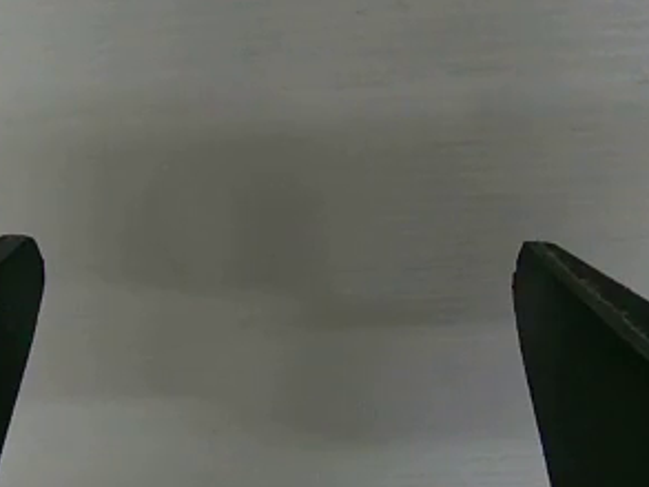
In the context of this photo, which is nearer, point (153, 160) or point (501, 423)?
point (153, 160)

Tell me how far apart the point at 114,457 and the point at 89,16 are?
0.420 feet

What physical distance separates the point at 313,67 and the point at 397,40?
18mm

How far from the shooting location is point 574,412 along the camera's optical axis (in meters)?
0.121

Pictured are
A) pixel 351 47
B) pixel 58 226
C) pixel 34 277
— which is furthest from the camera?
pixel 58 226

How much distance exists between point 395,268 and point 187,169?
0.175 feet

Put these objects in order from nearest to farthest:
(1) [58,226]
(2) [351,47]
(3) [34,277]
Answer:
(3) [34,277], (2) [351,47], (1) [58,226]

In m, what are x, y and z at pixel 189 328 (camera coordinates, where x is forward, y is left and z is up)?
(0.219, 0.034, -0.021)

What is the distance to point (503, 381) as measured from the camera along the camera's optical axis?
0.726ft

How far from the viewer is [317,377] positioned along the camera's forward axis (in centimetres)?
22.5

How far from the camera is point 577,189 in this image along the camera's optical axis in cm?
19.0

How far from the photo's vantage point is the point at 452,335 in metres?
0.214

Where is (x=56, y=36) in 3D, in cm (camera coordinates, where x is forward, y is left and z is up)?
(17.9, 5.7, 4.4)

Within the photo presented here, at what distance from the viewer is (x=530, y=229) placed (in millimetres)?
196

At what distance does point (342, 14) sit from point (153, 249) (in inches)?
2.89

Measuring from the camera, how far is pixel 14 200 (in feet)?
0.663

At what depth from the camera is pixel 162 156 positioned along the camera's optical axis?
0.632ft

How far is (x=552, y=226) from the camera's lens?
19.6cm

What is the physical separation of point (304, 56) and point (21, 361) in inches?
3.20

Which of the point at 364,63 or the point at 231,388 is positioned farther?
the point at 231,388

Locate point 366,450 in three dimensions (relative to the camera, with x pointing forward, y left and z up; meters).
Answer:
(0.238, -0.011, -0.055)

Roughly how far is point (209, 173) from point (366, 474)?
0.099 m

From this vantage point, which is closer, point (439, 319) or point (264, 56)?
point (264, 56)
